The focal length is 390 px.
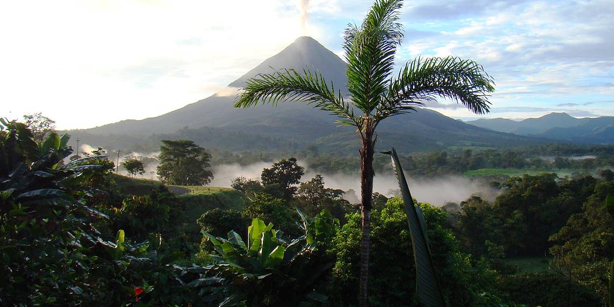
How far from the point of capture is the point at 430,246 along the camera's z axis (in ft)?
18.6

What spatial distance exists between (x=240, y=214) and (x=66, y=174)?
28.4 feet

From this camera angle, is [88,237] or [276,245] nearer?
[88,237]

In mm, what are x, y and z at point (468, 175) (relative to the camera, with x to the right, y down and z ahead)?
(28262, 3776, 68652)

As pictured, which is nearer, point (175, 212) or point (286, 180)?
point (175, 212)

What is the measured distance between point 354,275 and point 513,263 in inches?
1005

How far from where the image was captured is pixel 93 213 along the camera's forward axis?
5.96m

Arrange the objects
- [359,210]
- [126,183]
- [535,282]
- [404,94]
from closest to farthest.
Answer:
[404,94]
[359,210]
[535,282]
[126,183]

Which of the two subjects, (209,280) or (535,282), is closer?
(209,280)

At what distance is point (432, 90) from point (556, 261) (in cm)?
1741

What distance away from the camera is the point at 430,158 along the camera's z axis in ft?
252

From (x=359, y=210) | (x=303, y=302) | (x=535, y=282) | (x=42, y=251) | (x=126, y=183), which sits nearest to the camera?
(x=42, y=251)

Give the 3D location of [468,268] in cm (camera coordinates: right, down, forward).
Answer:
(237, 168, 577)

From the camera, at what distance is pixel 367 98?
15.1ft

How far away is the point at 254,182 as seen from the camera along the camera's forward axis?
33.4m

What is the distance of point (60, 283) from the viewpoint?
3.82 metres

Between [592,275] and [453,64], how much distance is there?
13.2 meters

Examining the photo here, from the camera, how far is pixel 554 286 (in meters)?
11.3

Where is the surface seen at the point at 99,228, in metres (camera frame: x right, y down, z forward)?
(-4.51, 1.62, 8.57)

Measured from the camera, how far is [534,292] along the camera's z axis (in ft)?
38.6

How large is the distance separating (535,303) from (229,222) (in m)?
9.65

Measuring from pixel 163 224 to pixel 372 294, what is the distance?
6974 mm

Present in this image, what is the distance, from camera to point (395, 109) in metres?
4.69
